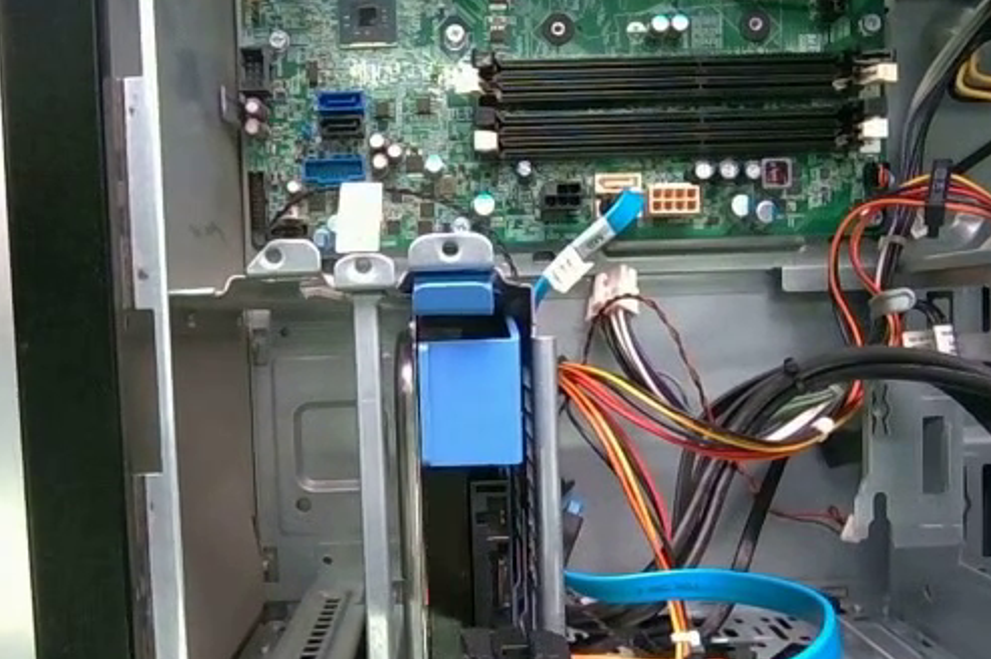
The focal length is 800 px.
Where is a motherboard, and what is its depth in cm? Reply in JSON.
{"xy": [505, 45], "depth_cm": 30.5}
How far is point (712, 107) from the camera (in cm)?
30.4
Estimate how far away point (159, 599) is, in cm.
15.8
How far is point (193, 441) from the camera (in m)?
0.243
